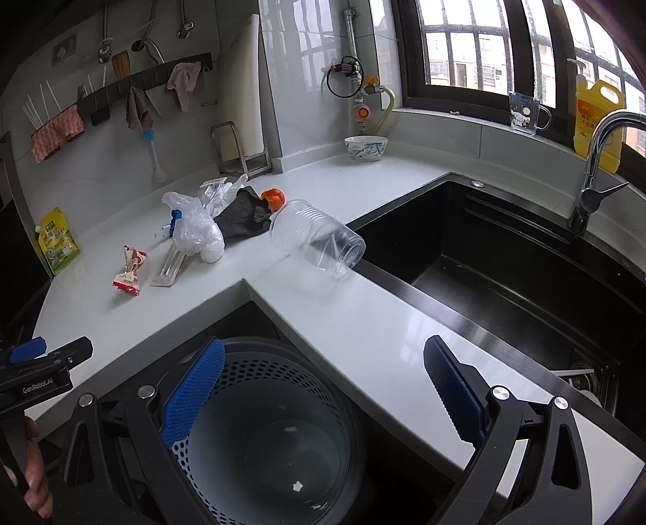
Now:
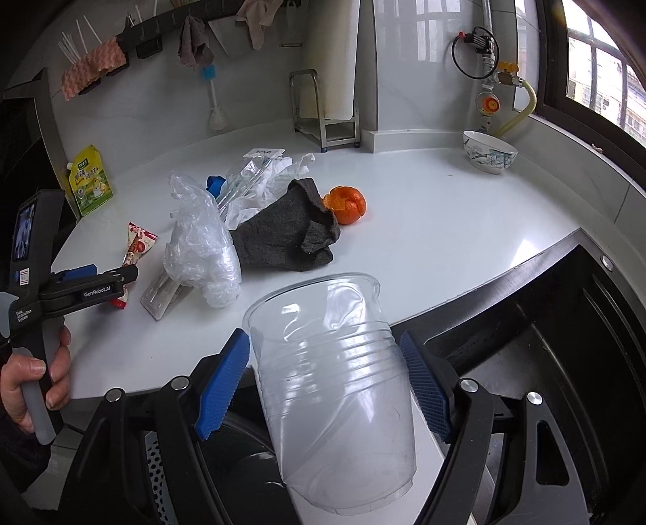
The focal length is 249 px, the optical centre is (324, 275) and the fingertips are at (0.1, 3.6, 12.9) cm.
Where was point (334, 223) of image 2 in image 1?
[269, 205]
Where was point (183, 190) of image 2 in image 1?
[180, 200]
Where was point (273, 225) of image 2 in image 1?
[234, 213]
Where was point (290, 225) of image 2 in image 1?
[243, 211]
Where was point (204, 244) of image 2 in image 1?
[202, 221]
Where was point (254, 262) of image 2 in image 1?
[228, 234]
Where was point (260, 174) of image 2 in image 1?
[216, 193]
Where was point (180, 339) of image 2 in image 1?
[192, 287]
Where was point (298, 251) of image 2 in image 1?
[252, 223]
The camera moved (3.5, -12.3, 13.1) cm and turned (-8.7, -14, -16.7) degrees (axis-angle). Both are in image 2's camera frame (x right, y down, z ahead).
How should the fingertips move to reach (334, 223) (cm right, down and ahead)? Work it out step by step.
In image 1: (269, 205)
Lens distortion: too large to triangulate
Estimated depth ~ 21.2 cm
Right of the camera = (x - centre x) * depth / focal length = (334 - 324) * 21.2 / 249 = 0.9 cm
Down from the camera = (y - centre y) * depth / focal length = (223 - 275) * 21.2 / 249 = -4.4 cm
Offset = (right, down, depth) - fingertips = (0.9, -4.4, 21.2) - (0.1, 3.6, 12.9) = (0.8, -8.0, 8.3) cm
Between the fingers? no
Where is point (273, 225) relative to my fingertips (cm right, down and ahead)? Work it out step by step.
In image 1: (234, 213)
Lens distortion: too large to triangulate
Estimated depth ~ 21.5 cm
Right of the camera = (x - centre x) * depth / focal length = (273 - 324) * 21.5 / 249 = -4.4 cm
Down from the camera = (y - centre y) * depth / focal length = (225 - 275) * 21.5 / 249 = -4.3 cm
Offset = (right, down, depth) - fingertips = (-4.4, -4.3, 21.5) - (0.1, 3.6, 12.9) = (-4.5, -7.9, 8.6) cm
Between the fingers? no
